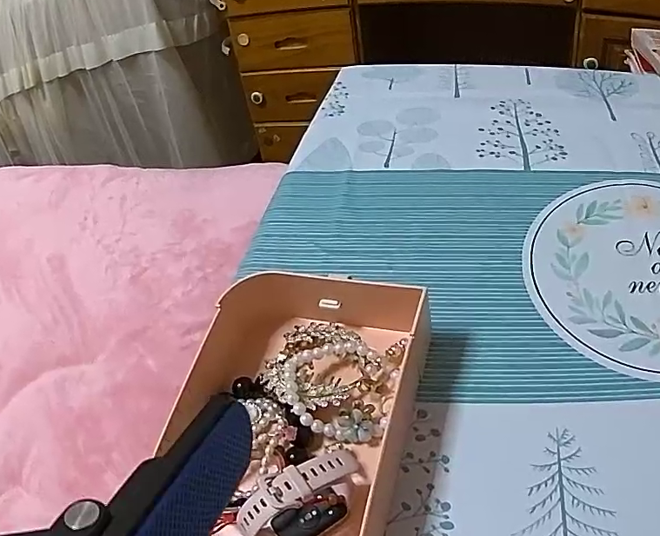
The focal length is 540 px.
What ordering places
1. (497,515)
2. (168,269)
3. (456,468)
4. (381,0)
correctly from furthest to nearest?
1. (381,0)
2. (168,269)
3. (456,468)
4. (497,515)

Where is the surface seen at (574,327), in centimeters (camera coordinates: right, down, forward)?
(16.0, 4.1, 32.7)

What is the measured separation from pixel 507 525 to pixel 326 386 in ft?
0.439

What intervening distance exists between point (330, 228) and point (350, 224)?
0.055ft

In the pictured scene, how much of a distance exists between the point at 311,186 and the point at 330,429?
0.248m

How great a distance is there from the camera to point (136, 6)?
1133mm

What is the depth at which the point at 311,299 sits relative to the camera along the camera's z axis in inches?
14.13

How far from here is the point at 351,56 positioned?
47.39 inches

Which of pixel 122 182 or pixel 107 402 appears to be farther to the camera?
pixel 122 182

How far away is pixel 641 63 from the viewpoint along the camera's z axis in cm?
80.0

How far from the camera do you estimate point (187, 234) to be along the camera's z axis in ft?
2.222

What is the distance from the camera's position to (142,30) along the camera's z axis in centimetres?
117.3

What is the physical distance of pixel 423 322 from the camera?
319 millimetres

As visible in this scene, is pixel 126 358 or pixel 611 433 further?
pixel 126 358

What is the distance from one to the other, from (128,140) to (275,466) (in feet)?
4.474

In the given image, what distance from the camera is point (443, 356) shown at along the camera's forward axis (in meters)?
0.338

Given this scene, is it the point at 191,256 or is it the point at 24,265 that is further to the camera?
the point at 24,265

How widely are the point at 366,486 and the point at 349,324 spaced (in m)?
0.117

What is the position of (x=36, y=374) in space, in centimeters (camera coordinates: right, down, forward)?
(-37.0, 12.8, 57.9)

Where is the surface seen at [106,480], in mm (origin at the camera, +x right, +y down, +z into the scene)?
(-232, 204, 468)

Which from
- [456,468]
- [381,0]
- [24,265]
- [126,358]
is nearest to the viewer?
[456,468]

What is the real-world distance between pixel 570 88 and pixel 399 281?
33.1 centimetres

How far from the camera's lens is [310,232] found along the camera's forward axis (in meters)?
0.446
